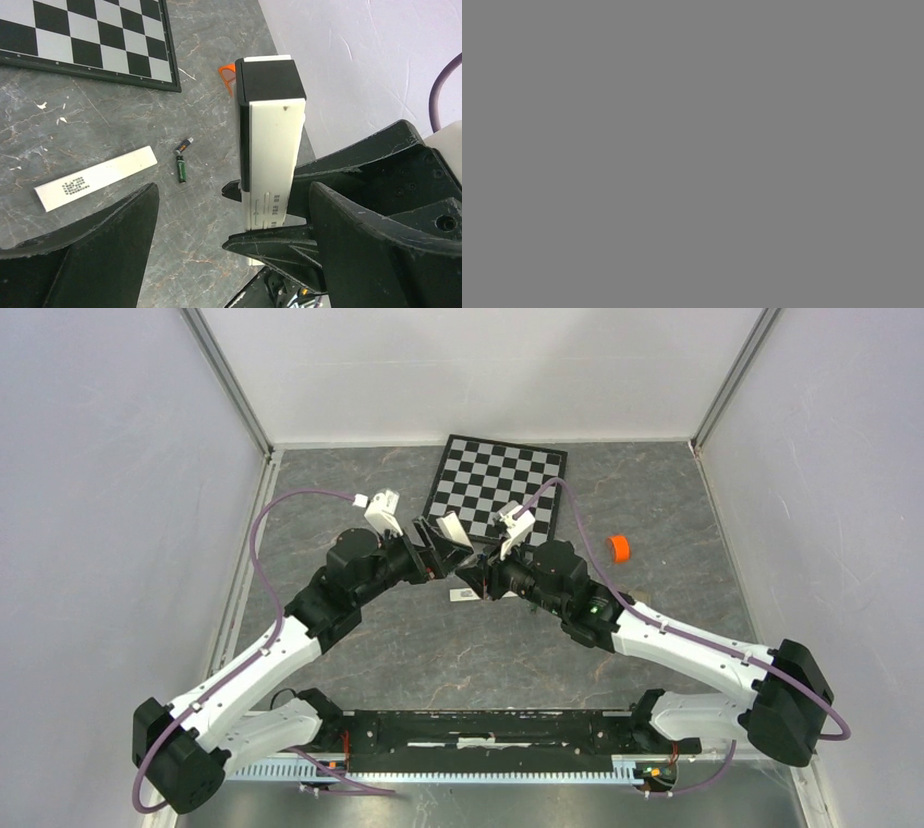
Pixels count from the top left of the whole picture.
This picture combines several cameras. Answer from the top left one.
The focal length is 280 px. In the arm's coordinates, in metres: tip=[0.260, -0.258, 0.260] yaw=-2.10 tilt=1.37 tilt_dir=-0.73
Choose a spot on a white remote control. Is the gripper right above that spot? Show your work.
White remote control: pixel (271, 142)
Where the gripper would land: (232, 189)
Offset right in the picture ≈ -0.027 m, ignoring height (the point only appears right of the landing spot because of the viewpoint)
Offset up in the picture ≈ 0.003 m
Picture right, in the arm's axes = (cos(yaw), sin(yaw)) = (cos(-2.10), sin(-2.10)) = (-0.505, -0.863)
Picture up, in the arm's axes = (-sin(yaw), cos(yaw)) = (0.863, -0.505)
Move = offset right × picture right + offset up × picture up = -0.027 × (-0.505, -0.863) + 0.003 × (0.863, -0.505) = (0.016, 0.022) m
Goal = tip + move = (0.260, -0.258) + (0.016, 0.022) = (0.276, -0.236) m
Length of the move = √(0.016² + 0.022²) = 0.027 m
Lined up (within 0.02 m)? 0.027 ≥ 0.02, so no
